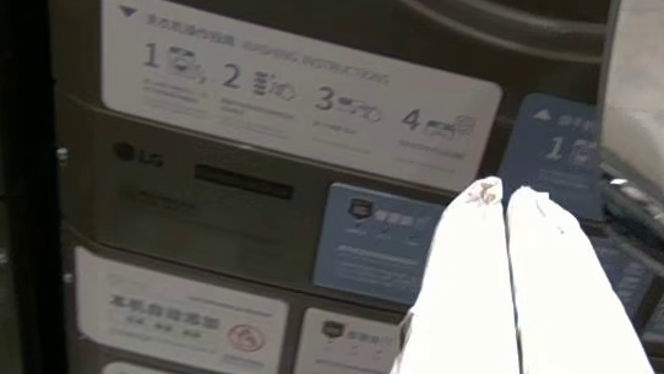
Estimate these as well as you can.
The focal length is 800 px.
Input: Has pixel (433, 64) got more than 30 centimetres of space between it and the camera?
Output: Yep.
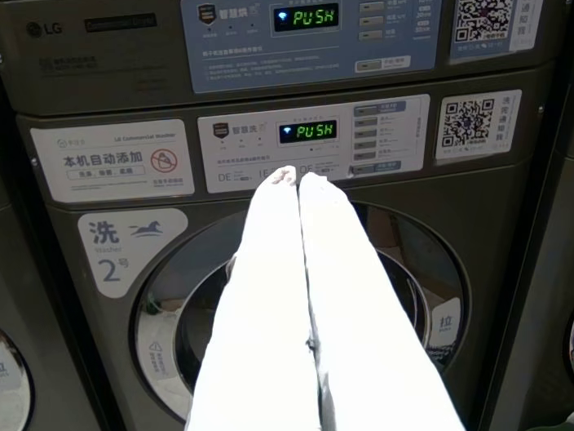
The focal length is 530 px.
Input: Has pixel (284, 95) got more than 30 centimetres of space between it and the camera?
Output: Yep.
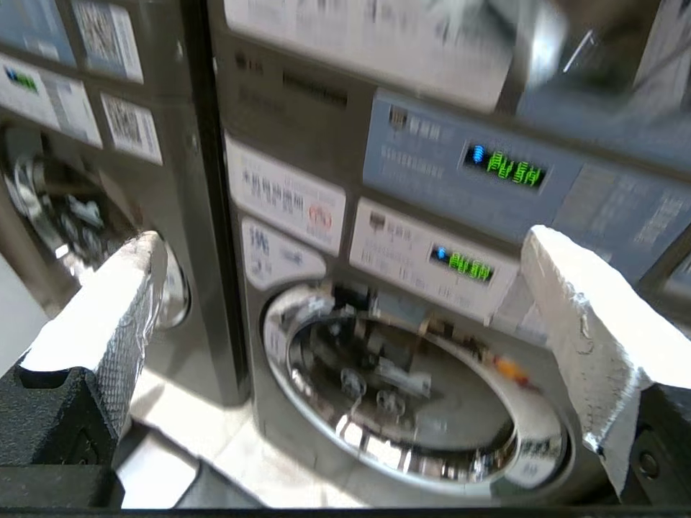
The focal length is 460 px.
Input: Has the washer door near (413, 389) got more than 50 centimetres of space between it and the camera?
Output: Yep.
